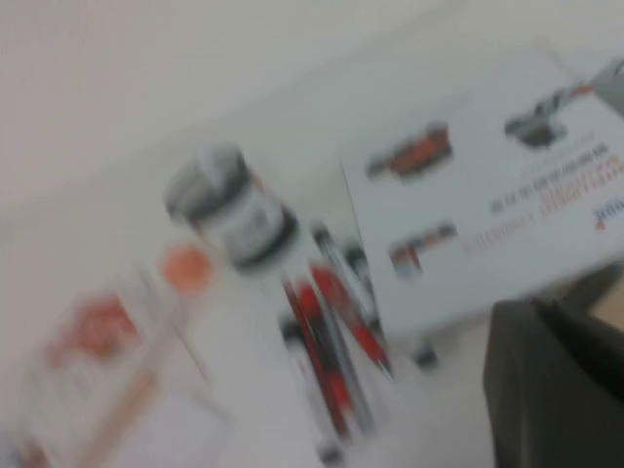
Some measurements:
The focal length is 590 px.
brochure pixel = (487, 209)
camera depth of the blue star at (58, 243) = not found
